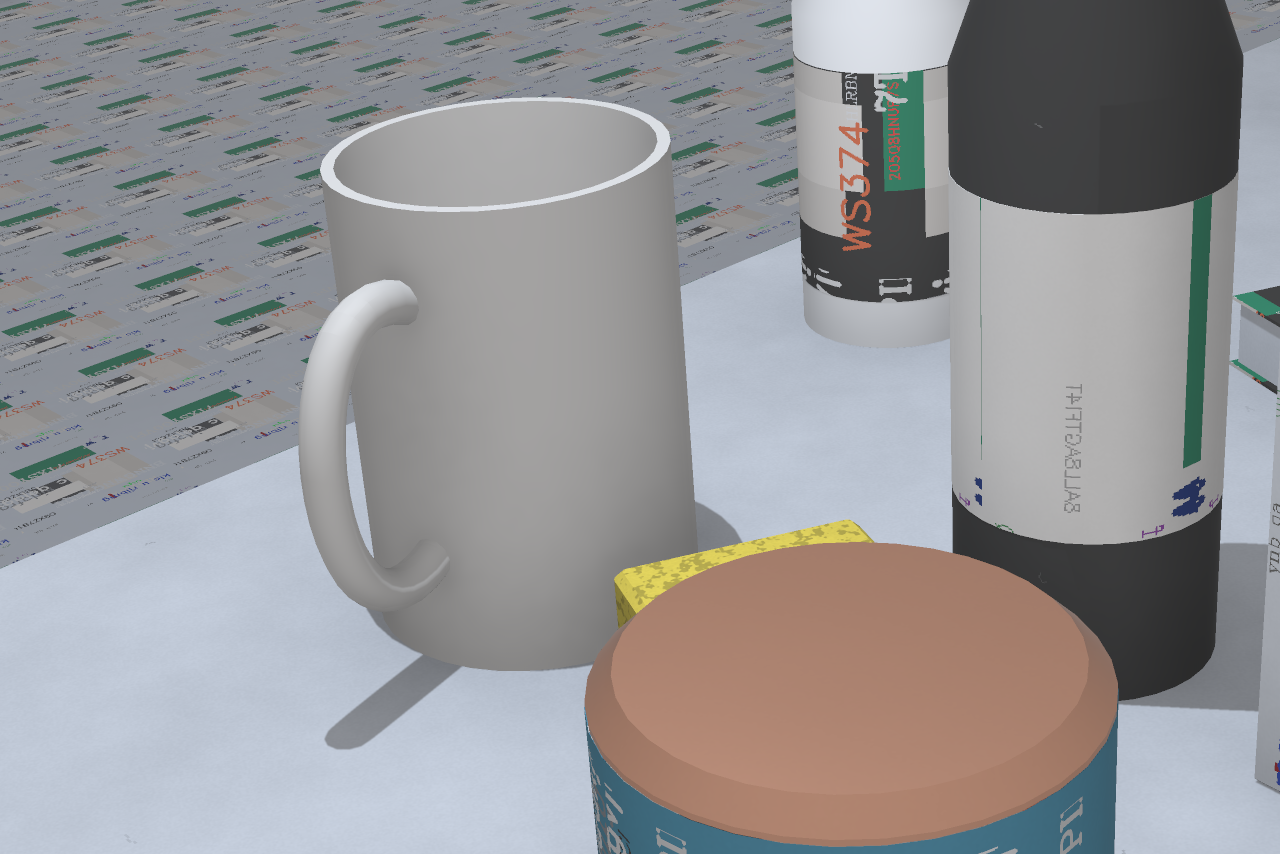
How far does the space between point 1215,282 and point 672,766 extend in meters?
0.218

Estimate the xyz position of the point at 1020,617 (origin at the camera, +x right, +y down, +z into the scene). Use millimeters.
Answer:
(54, 27, 314)

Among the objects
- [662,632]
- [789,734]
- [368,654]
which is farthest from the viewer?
[368,654]

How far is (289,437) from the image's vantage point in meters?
2.352

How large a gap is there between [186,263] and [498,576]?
7.930 ft

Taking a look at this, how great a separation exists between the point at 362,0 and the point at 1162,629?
144.61 inches

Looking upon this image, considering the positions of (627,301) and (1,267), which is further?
(1,267)

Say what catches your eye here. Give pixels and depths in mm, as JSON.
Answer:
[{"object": "mug", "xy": [501, 376], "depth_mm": 487}]

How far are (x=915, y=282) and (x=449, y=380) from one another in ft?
0.711

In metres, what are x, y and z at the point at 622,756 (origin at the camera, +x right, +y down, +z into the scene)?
(-0.002, 0.044, 0.295)

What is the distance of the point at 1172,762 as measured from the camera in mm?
468

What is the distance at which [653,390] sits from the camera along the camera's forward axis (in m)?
0.507

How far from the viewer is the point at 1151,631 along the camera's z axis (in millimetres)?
484

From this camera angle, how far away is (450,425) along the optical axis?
494 mm

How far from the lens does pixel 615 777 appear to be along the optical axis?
0.296m

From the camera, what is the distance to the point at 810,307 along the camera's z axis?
687mm

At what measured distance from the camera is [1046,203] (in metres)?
0.444

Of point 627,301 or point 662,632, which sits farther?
point 627,301
